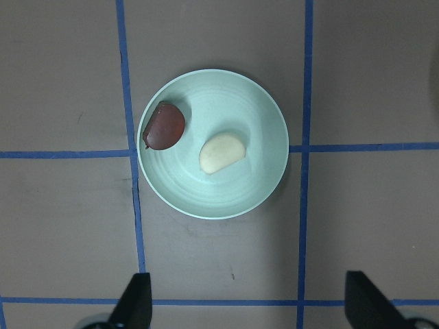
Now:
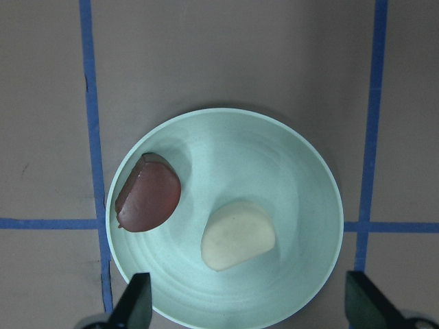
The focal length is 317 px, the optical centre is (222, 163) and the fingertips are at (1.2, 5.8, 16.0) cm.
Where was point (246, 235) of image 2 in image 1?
[227, 148]
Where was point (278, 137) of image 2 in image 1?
[246, 88]
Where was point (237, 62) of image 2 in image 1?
[219, 40]
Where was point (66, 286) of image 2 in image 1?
[108, 197]
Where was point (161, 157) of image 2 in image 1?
[172, 103]
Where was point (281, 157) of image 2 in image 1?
[249, 103]
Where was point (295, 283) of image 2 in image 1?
[261, 186]
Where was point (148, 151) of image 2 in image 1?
[163, 99]
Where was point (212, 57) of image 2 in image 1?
[202, 38]
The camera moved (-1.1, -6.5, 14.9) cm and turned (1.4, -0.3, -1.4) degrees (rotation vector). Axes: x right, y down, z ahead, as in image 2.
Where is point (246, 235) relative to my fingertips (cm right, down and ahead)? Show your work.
Match in image 1: (227, 148)
Lens distortion: small
With the camera's turn undone = (227, 148) rotated by (-1.4, 0.3, 1.4) degrees = (229, 156)
Parallax in y = 156 - 235 = -79 px
Pixels from centre = 156 - 163 = -7 px
Depth = (focal length * move down - pixels from centre * move ahead) / parallax = (317 * (-6.5) - (-7) * 14.9) / (-79) = (-2060.5 - (-104.3)) / (-79) = -1956.2 / (-79) = 24.8 cm
Right of the camera = (x - centre x) * depth / focal length = (246 - 222) * 24.8 / 317 = 1.9 cm
Down from the camera = (y - centre y) * depth / focal length = (235 - 163) * 24.8 / 317 = 5.6 cm
Offset = (right, down, depth) - fingertips = (1.9, 5.6, 24.8) - (1.2, 5.8, 16.0) = (0.7, -0.2, 8.8) cm
Between the fingers? no
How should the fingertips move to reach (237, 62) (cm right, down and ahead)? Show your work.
Match in image 1: (219, 40)
Lens distortion: small, but the point shifts too little to triangulate reliably
Depth by eye ≈ 26.4 cm
Right of the camera = (x - centre x) * depth / focal length = (237 - 222) * 26.4 / 317 = 1.2 cm
Down from the camera = (y - centre y) * depth / focal length = (62 - 163) * 26.4 / 317 = -8.4 cm
Offset = (right, down, depth) - fingertips = (1.2, -8.4, 26.4) - (1.2, 5.8, 16.0) = (0.0, -14.2, 10.4) cm
Between the fingers? no
